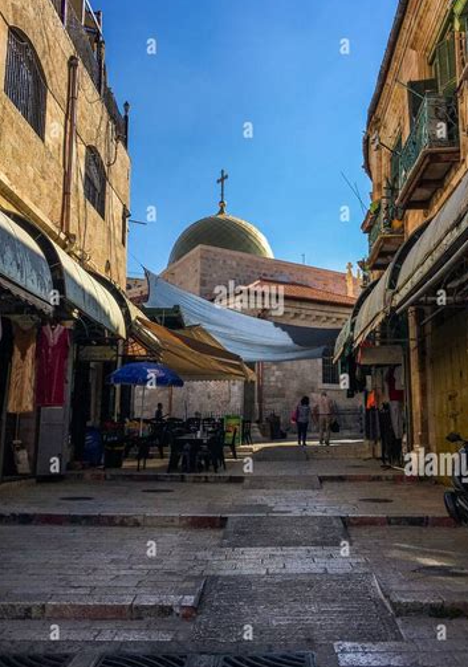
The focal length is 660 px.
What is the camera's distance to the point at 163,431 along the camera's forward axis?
1639 centimetres

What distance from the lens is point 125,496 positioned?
1056 centimetres

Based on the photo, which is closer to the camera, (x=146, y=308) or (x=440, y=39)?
(x=440, y=39)

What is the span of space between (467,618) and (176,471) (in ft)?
32.8

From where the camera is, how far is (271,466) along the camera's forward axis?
15.9 meters

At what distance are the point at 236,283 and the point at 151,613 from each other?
33670 mm

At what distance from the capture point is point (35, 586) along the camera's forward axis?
5.36 metres

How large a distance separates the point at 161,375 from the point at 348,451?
748cm

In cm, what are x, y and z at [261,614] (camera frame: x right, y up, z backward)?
(21, -209, -489)

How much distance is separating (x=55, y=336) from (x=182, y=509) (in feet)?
14.2

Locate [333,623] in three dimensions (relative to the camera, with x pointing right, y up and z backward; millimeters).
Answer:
(704, -2055, -4642)

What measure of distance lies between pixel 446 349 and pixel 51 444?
743 cm

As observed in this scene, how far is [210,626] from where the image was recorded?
466 centimetres

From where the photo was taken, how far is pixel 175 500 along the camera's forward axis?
10.1 meters

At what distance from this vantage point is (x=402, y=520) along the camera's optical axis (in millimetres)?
8160

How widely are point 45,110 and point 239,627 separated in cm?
1080

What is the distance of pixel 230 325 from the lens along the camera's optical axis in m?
21.3

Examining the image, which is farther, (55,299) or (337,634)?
(55,299)

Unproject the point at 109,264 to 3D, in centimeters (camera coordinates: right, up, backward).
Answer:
(-343, 190, -1813)

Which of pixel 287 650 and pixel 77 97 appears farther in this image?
pixel 77 97

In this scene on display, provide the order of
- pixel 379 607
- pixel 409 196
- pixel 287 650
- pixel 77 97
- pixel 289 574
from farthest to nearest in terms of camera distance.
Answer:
pixel 77 97
pixel 409 196
pixel 289 574
pixel 379 607
pixel 287 650

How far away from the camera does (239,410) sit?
1177 inches

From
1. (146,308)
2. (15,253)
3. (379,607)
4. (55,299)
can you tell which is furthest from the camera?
(146,308)
